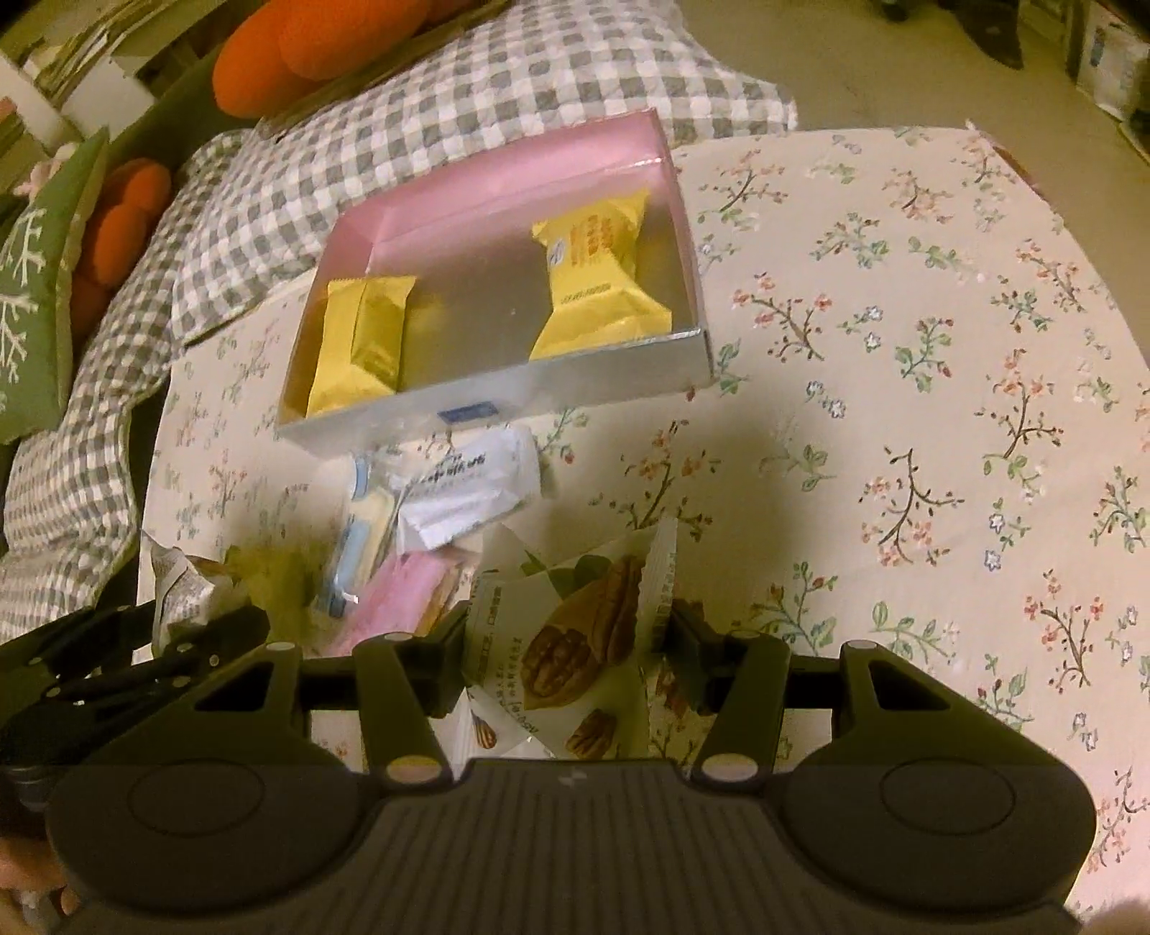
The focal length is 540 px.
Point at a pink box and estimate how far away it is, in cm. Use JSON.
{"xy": [457, 229], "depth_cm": 35.8}
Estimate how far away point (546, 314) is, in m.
0.300
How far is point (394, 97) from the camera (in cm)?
34.9
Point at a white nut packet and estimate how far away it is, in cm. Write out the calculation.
Pixel: (481, 482)
Edge pixels: (397, 521), (537, 452)
Apparent span = √((537 − 397)² + (521 − 452)²) = 156 px
True span ≈ 7.6 cm
Distance from the camera = focal length × true span / apparent span = 540 × 7.6 / 156 = 26.3 cm
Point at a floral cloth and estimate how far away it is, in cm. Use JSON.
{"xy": [912, 459], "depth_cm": 21.2}
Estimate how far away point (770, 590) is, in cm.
21.5
